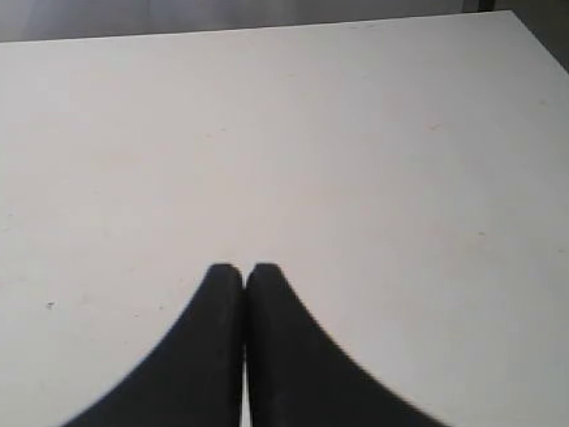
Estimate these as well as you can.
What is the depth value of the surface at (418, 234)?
405 mm.
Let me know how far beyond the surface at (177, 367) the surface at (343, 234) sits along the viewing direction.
325 mm.
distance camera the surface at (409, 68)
577 mm.
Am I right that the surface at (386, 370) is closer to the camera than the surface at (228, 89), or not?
Yes.
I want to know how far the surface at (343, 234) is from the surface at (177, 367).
329 mm.
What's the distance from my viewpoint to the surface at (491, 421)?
307 mm.
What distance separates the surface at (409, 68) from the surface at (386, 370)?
329 mm.
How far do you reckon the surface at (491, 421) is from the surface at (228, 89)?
350 mm.
